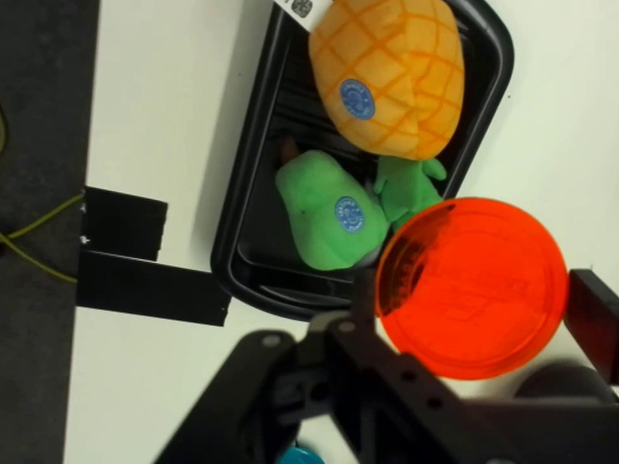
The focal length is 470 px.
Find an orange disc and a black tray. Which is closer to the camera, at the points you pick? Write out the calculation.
Orange disc: pixel (481, 303), depth ≈ 16.3 cm
Black tray: pixel (256, 239), depth ≈ 35.1 cm
Depths: 16.3 < 35.1
Closer to the camera: orange disc
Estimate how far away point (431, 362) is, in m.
0.164
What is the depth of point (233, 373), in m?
0.103
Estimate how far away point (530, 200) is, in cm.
39.6
